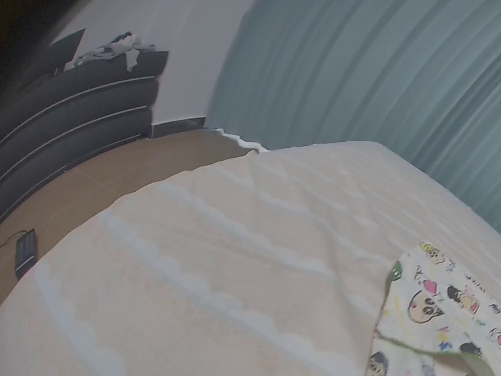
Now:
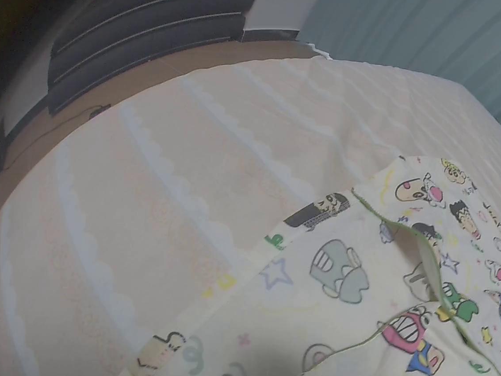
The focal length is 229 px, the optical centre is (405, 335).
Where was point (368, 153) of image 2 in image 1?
[364, 276]
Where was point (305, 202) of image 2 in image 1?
out of view
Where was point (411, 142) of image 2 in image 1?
[386, 240]
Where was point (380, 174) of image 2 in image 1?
[390, 302]
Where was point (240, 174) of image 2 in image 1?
[258, 374]
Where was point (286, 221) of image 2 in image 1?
out of view
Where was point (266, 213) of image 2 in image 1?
out of view
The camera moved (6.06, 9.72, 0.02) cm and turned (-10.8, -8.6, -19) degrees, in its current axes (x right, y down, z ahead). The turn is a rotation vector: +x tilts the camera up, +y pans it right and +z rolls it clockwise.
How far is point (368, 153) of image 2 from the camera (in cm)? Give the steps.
Match in image 1: (364, 276)
Lens distortion: too large to triangulate
Depth by eye: about 21.2 cm
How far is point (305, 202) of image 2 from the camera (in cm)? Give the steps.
Match in image 1: out of view, so can't triangulate
Depth by eye: about 15.6 cm
